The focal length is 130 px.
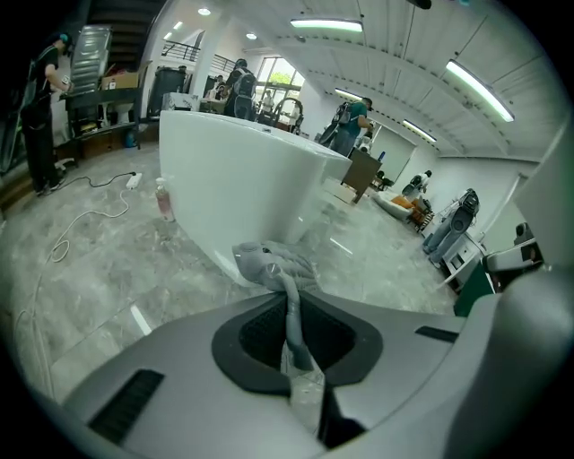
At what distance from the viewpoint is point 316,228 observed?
1.12 metres

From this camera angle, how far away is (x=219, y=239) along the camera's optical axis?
1.559ft

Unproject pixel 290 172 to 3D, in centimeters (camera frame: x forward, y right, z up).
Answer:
(26.2, 0.3, 10.7)

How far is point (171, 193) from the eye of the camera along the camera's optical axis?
0.56 m

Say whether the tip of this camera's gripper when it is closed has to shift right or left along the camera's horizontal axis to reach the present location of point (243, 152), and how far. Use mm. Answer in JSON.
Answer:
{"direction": "left", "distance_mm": 107}

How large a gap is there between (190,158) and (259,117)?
3.82 m

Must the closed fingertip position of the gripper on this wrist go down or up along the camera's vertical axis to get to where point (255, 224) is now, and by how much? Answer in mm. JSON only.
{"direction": "up", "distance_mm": 56}

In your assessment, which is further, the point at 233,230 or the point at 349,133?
the point at 349,133

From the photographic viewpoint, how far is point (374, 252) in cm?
116.9

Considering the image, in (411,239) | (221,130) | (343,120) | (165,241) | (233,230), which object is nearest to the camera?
(221,130)

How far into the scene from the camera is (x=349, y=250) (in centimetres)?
104.4

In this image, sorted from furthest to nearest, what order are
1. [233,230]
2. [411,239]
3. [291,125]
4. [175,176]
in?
1. [291,125]
2. [411,239]
3. [175,176]
4. [233,230]

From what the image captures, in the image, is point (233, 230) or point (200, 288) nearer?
point (233, 230)

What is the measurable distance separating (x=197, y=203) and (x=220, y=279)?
339 mm

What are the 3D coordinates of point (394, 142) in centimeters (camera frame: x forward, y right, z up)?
(398.4, 411.1, 326.6)

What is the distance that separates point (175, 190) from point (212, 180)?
35.2 centimetres

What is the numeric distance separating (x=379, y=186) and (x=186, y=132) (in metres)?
6.24

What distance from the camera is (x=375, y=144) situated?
436.8 cm

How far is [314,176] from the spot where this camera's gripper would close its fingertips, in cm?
25.5

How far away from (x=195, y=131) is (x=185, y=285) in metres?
0.57

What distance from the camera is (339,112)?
172.5 centimetres

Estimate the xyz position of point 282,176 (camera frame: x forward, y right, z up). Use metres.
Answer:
(0.265, -0.014, 0.100)

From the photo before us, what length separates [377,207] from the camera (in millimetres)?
2588

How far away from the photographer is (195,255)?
579 millimetres

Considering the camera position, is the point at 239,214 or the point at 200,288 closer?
the point at 239,214

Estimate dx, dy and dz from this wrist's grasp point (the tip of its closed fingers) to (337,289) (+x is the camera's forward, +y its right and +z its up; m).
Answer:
(0.602, 0.273, -0.314)

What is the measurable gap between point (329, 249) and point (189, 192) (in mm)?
913
